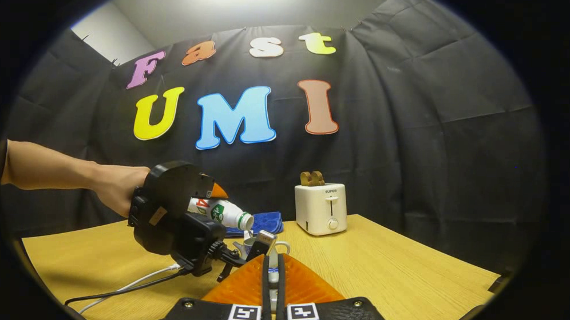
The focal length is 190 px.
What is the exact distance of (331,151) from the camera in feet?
2.489

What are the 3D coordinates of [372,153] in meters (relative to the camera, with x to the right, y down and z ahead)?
(0.374, -0.039, 0.710)

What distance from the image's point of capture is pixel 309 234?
1.657 ft

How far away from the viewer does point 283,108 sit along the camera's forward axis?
778mm

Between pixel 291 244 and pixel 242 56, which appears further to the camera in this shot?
pixel 242 56

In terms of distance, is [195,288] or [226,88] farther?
[226,88]

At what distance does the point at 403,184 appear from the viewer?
1.942 feet

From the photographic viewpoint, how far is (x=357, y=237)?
41.6cm

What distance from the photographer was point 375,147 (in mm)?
705

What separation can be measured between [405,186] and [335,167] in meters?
0.311

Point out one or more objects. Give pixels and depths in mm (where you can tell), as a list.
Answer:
- tilted water bottle (221, 213)
- teapot lid (273, 276)
- white toaster (320, 208): 477 mm

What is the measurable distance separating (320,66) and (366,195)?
762mm

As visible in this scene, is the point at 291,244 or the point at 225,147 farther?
the point at 225,147

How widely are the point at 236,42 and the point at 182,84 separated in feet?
1.555

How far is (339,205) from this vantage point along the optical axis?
482 millimetres

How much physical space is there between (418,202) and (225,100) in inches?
37.00

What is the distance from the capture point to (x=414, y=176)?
54.1cm

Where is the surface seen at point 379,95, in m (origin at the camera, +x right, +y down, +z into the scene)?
(0.437, -0.346, 0.705)
